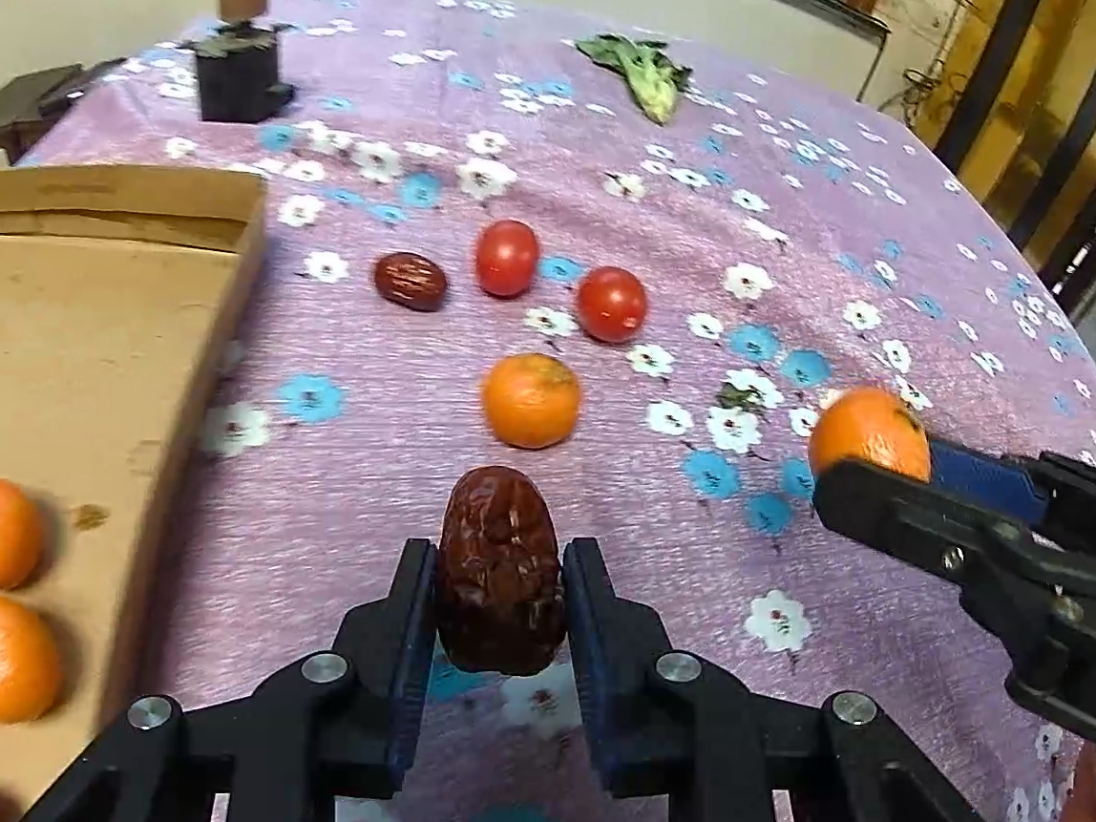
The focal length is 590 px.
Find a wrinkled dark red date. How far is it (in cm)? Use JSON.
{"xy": [498, 602], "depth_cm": 10.4}
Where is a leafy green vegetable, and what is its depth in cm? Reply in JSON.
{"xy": [652, 76], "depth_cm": 42.5}
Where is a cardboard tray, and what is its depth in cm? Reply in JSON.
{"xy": [37, 326], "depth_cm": 18.6}
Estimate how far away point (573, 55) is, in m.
0.488
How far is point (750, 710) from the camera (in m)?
0.066
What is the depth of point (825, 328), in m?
0.236
